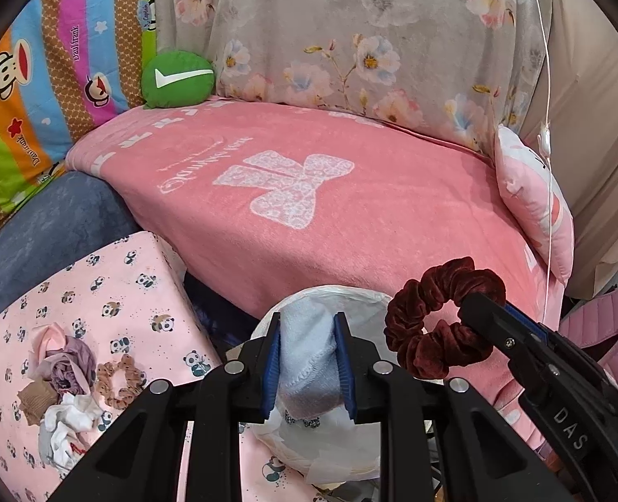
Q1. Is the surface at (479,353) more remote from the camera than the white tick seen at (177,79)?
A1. nope

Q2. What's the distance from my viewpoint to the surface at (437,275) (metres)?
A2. 0.137 metres

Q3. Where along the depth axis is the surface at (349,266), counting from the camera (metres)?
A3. 0.346 metres

